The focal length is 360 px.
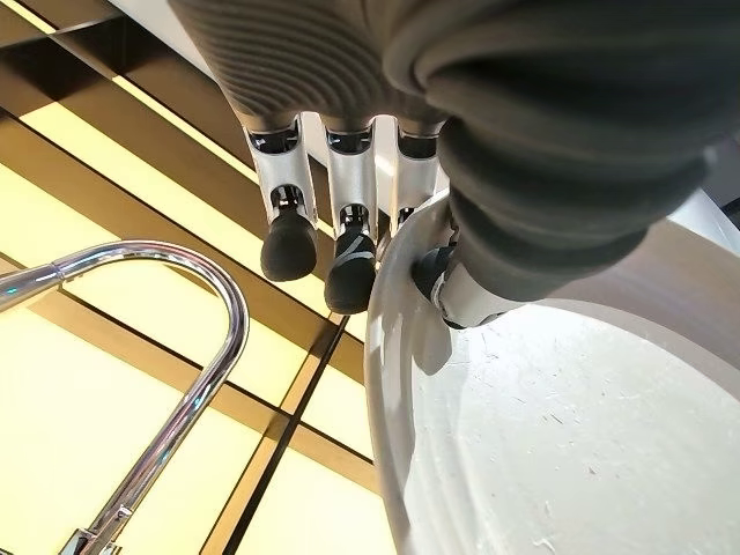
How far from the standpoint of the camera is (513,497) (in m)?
0.114

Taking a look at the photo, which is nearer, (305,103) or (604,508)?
(305,103)

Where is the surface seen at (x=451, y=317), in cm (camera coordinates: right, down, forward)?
(2.2, 0.6, 10.9)

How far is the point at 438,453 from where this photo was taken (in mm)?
110

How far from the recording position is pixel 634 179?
0.167 feet

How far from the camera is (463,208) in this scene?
73 millimetres

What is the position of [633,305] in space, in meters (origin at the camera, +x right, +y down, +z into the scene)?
(0.125, 0.004, 0.179)

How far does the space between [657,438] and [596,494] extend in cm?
4.3

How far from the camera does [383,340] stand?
9.8cm

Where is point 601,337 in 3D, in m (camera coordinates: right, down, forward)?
(0.103, 0.018, 0.167)

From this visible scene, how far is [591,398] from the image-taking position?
0.477 feet

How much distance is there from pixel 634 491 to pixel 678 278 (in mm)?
105

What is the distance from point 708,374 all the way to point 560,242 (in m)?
0.168

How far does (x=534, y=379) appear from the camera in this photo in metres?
0.142

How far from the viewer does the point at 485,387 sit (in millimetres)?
132

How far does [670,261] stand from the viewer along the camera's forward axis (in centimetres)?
17.4

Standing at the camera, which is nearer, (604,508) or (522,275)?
(522,275)

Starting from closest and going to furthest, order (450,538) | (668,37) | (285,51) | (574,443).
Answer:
(668,37)
(285,51)
(450,538)
(574,443)

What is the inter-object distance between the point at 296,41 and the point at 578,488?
149mm

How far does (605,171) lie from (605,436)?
0.123 m

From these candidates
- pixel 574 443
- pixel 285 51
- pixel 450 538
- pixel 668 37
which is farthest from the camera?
pixel 574 443

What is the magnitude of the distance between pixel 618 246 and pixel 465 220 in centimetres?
2.8
